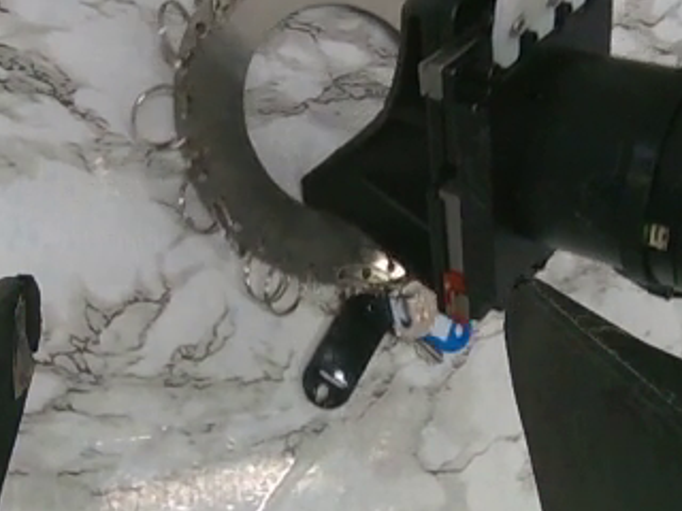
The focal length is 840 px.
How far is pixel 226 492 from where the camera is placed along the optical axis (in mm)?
312

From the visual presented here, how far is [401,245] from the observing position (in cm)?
28.9

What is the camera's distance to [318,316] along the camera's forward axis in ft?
1.084

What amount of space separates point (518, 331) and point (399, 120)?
118 millimetres

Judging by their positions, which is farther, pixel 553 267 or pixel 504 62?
pixel 553 267

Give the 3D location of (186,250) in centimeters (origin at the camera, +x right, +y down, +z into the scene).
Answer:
(-5.7, -0.2, 30.4)

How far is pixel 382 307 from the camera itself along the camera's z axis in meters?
0.342

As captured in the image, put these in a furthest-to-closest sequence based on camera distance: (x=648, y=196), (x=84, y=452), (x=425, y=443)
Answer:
(x=425, y=443), (x=84, y=452), (x=648, y=196)

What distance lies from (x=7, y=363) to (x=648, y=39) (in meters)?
0.381

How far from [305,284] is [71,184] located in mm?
97

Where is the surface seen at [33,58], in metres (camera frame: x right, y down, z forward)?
(-0.105, -0.067, 0.276)

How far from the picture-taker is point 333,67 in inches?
13.15

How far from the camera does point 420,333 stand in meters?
0.353

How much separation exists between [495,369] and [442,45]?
7.65 inches

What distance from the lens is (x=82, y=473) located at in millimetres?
286

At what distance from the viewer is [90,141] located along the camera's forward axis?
0.939 feet

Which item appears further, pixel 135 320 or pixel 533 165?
pixel 135 320

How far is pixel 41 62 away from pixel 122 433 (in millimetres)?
131

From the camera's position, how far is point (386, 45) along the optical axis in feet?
1.139

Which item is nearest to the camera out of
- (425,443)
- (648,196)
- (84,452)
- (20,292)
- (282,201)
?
(20,292)

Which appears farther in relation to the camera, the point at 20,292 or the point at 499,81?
the point at 499,81

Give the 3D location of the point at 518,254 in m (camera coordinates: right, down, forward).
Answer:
(0.051, -0.001, 0.245)

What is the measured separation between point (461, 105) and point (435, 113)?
0.085ft
